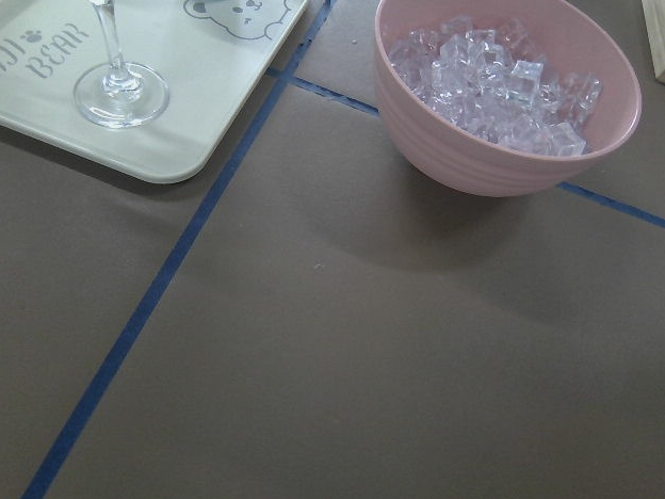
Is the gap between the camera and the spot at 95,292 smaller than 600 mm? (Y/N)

Y

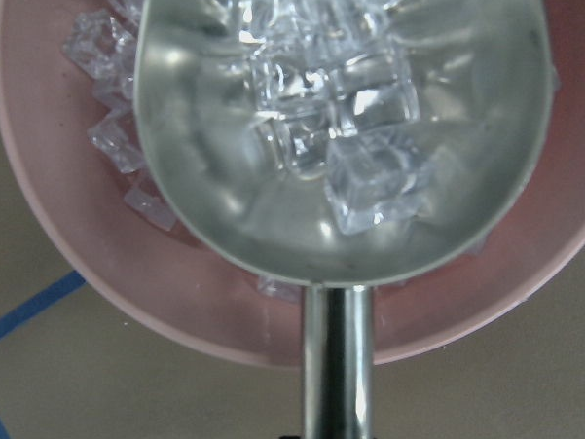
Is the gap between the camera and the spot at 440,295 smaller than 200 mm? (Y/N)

Y

